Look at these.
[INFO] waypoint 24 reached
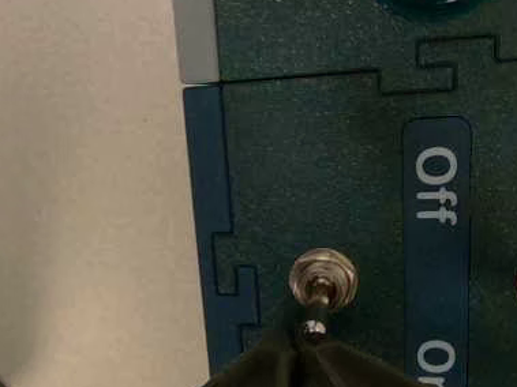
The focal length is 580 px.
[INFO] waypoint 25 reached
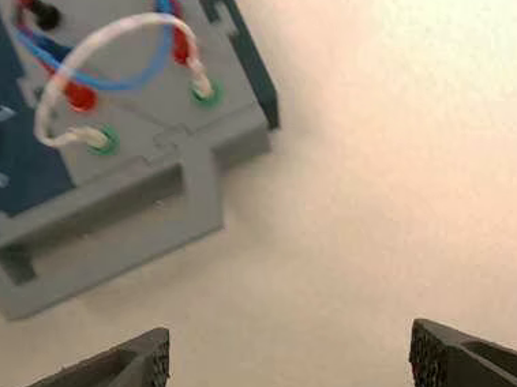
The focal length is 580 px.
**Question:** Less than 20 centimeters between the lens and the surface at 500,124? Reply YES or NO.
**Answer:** NO

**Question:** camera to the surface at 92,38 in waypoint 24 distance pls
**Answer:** The camera is 24.1 centimeters from the surface at 92,38 in waypoint 24.

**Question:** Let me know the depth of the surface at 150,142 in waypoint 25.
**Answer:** Estimated at 28.4 centimeters.

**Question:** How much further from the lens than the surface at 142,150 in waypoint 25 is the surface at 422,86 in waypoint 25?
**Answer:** About 8.3 centimeters further away.

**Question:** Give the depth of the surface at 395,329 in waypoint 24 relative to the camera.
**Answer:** Estimated at 14.8 centimeters.

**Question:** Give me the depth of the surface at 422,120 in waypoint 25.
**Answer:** Close to 36.4 centimeters.

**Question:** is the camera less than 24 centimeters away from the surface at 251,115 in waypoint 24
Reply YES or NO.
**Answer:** YES

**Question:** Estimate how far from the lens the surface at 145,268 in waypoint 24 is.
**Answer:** Its depth is about 25.3 centimeters.

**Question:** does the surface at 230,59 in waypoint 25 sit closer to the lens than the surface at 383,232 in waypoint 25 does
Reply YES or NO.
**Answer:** YES

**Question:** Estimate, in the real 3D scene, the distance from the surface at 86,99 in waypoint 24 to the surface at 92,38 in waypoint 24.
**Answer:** 2.4 centimeters

